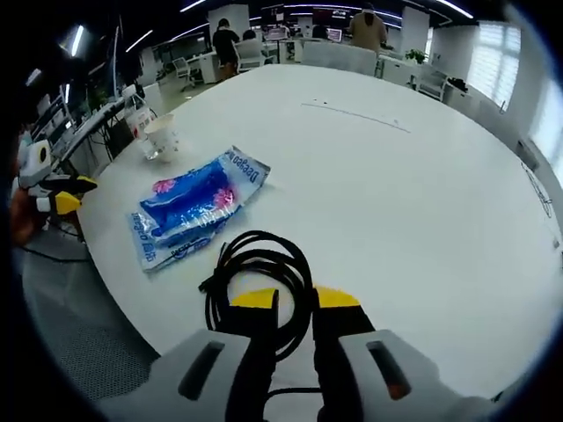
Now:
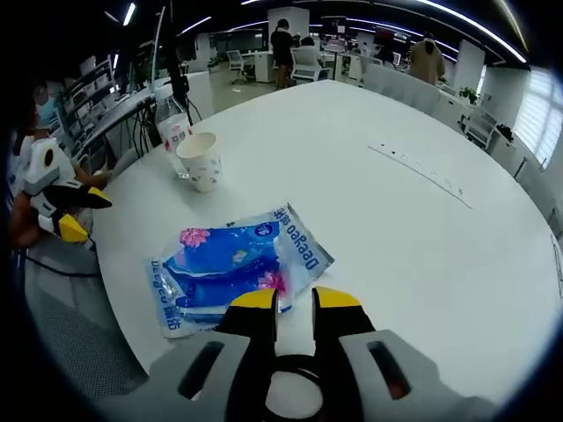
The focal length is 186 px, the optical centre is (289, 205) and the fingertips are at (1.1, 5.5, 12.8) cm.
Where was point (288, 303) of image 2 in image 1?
[238, 206]
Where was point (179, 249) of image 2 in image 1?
[153, 195]
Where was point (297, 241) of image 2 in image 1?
[241, 165]
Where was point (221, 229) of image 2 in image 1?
[184, 176]
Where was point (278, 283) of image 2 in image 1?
[229, 193]
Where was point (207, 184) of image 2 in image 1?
[170, 153]
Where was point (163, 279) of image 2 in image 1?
[141, 220]
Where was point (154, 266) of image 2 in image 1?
[134, 217]
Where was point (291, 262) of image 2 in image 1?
[239, 182]
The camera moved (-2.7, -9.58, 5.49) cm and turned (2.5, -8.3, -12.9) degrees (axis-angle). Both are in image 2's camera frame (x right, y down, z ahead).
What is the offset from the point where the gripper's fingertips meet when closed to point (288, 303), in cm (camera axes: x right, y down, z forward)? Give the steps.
Match in image 1: (238, 206)
Lens distortion: too large to triangulate
Estimated depth: about 16.4 cm
Right of the camera: about 0.0 cm
Down from the camera: about 9.6 cm
From the fingertips = (right, down, depth) - fingertips = (0.0, 9.6, 16.4) - (1.1, 5.5, 12.8) = (-1.1, 4.1, 3.6) cm
Between the fingers? no
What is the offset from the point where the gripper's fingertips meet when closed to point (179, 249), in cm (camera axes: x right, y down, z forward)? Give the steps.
Match in image 1: (153, 195)
Lens distortion: too large to triangulate
Estimated depth: about 18.7 cm
Right of the camera: about -12.9 cm
Down from the camera: about 5.1 cm
From the fingertips = (right, down, depth) - fingertips = (-12.9, 5.1, 18.7) - (1.1, 5.5, 12.8) = (-14.0, -0.4, 5.9) cm
Between the fingers? no
